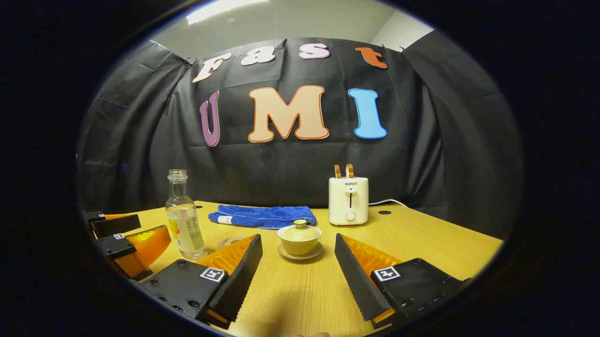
**For the log: distance between the lidded teacup near (299,240) and the point at (391,101)? In millimeters, please. Answer in JSON.**
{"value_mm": 862}

**For the log: distance between the point at (378,84) and the point at (271,279)? In millimeters, please. Answer in JSON.**
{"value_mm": 1037}

**For the log: distance between the point at (385,163) and the point at (286,96)? In millimeters, please. Answer in JSON.**
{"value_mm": 620}

**For the log: distance between the point at (274,144) and the point at (300,123)? In millimeters, please. Answer in JSON.**
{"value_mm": 168}

